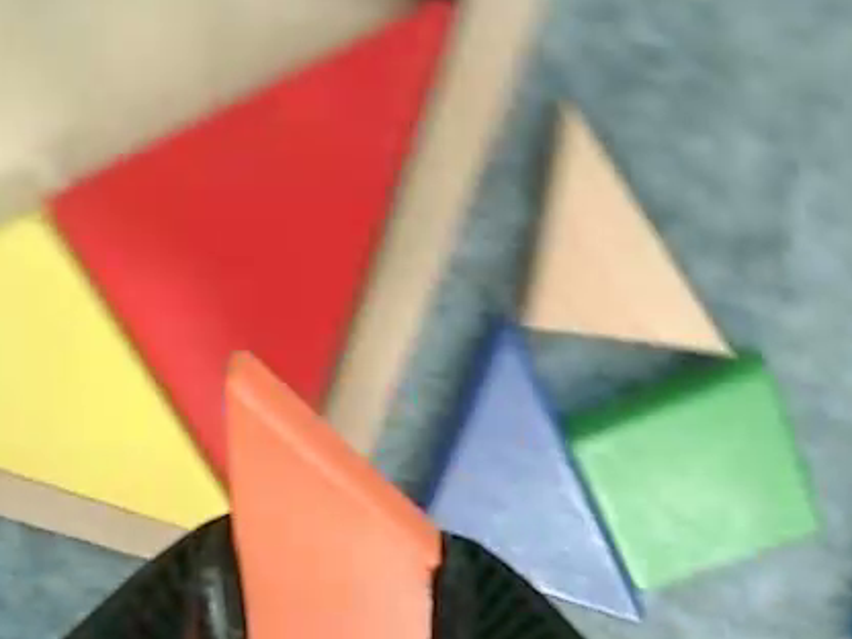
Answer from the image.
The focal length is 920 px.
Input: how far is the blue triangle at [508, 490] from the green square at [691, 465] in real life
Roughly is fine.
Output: 3 centimetres
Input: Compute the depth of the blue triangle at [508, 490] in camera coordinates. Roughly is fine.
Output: 16 centimetres
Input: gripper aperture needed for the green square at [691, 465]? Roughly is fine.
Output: 3 centimetres
